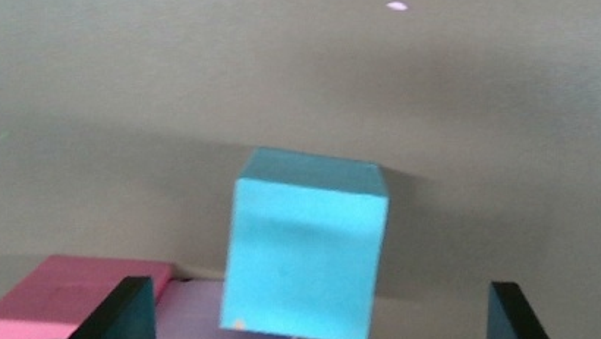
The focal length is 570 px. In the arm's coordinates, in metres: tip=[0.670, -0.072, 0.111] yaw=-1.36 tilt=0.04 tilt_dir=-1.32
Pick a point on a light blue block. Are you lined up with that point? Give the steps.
Light blue block: pixel (310, 213)
Spot straight below the gripper: (325, 243)
Offset right in the picture: about -0.006 m
Offset up in the picture: about 0.012 m
Picture right, in the arm's axes = (cos(yaw), sin(yaw)) = (cos(-1.36), sin(-1.36)) = (0.209, -0.978)
Picture up, in the arm's axes = (-sin(yaw), cos(yaw)) = (0.978, 0.209)
Move = offset right * picture right + offset up * picture up = -0.006 * (0.209, -0.978) + 0.012 * (0.978, 0.209) = (0.010, 0.008) m
Target = tip + move = (0.670, -0.072) + (0.010, 0.008) = (0.680, -0.064) m
Distance to move = sqrt(0.010^2 + 0.008^2) = 0.013 m
Lined up (within 0.02 m)? 0.013 < 0.02, so yes
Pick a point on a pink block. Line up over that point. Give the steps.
Pink block: pixel (41, 310)
Spot straight below the gripper: (325, 243)
Offset right in the picture: about -0.118 m
Offset up in the picture: about -0.029 m
Picture right, in the arm's axes = (cos(yaw), sin(yaw)) = (cos(-1.36), sin(-1.36)) = (0.209, -0.978)
Picture up, in the arm's axes = (-sin(yaw), cos(yaw)) = (0.978, 0.209)
Move = offset right * picture right + offset up * picture up = -0.118 * (0.209, -0.978) + (-0.029) * (0.978, 0.209) = (-0.053, 0.109) m
Target = tip + move = (0.670, -0.072) + (-0.053, 0.109) = (0.617, 0.037) m
Distance to move = sqrt((-0.053)^2 + 0.109^2) = 0.121 m
Lined up already (within 0.02 m)? 0.121 >= 0.02, so no
